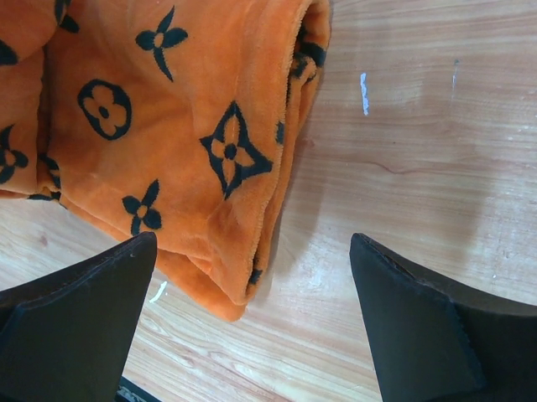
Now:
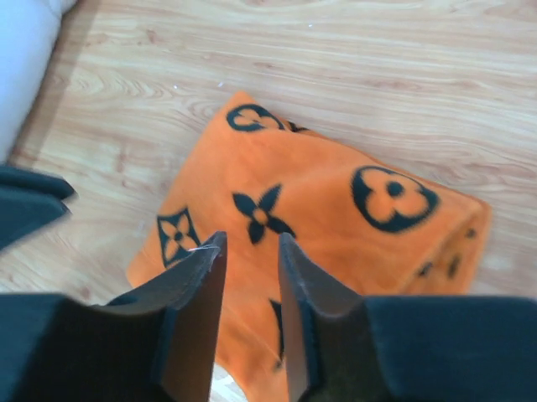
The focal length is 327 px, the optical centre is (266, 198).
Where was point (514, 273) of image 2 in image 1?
[425, 102]
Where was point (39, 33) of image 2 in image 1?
out of view
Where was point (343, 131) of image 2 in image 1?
out of view
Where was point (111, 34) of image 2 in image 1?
out of view
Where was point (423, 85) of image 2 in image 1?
out of view
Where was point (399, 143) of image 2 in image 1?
out of view
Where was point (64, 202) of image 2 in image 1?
moved
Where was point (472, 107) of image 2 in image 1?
out of view
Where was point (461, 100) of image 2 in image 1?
out of view
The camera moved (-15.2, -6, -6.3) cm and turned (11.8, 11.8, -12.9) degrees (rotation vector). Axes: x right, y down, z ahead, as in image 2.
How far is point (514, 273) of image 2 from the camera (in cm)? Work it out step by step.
Match in image 1: (425, 102)
Lens distortion: small
With the camera's turn undone = (425, 102) rotated by (-11.8, -11.8, 12.9) degrees = (354, 203)
Shift in x = 354 − 514 = -160 px
Pixels from centre = 354 − 266 = 88 px
Depth = (focal length × move right − pixels from centre × move ahead) ÷ shift = (327 × (-15.2) − 88 × (-6.3)) ÷ (-160) = (-4970.4 − (-554.4)) ÷ (-160) = -4416 ÷ (-160) = 27.6 cm
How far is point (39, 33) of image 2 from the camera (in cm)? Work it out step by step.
Match in image 1: out of view, so can't triangulate
Depth by eye ≈ 45.3 cm
